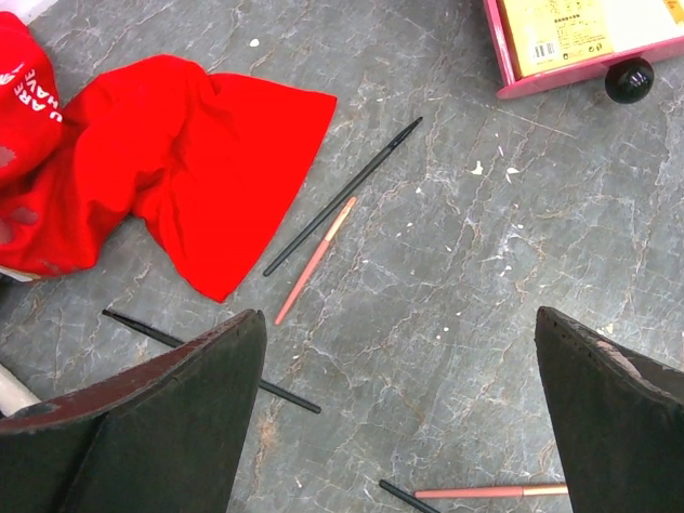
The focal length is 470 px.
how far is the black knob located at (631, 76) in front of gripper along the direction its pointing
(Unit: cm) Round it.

21

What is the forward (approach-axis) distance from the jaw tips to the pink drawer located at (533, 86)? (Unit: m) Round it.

0.21

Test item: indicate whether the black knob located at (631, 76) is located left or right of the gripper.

right

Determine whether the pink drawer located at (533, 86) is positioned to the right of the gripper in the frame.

Yes.

